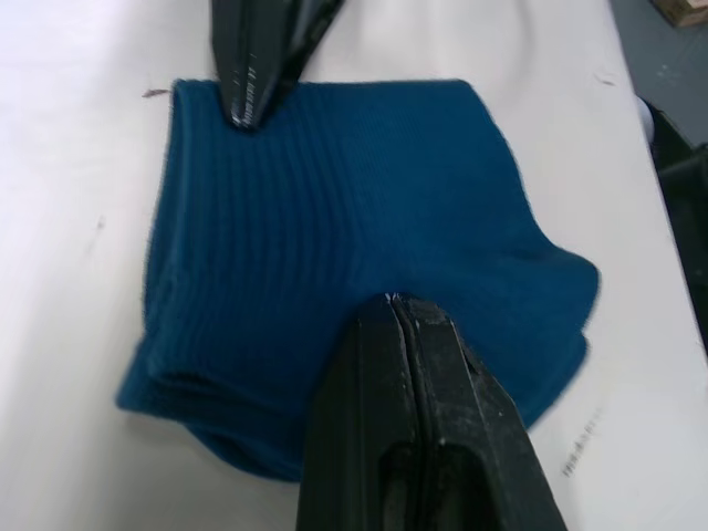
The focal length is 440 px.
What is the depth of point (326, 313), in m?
0.090
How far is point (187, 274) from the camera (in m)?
0.091
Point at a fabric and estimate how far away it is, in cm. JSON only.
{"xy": [374, 188], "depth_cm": 10.7}
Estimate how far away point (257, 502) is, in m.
0.083
